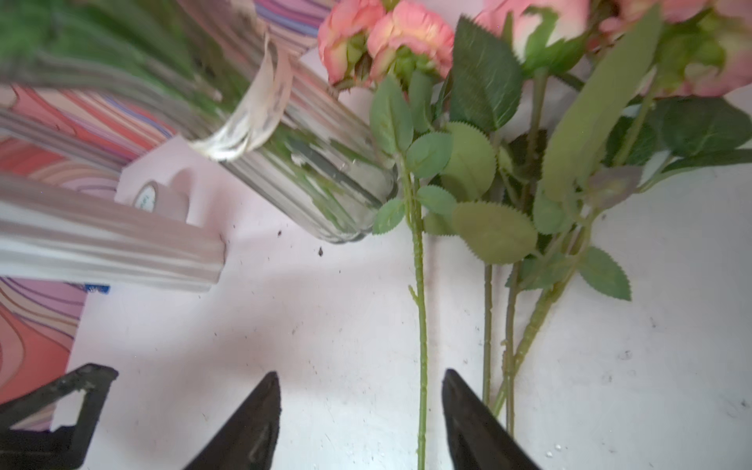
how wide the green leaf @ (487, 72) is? Looks like 1.5 in.
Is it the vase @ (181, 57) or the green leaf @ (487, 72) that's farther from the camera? The farther one is the green leaf.
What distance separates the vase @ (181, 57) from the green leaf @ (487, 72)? Straight line: 6.0 in.
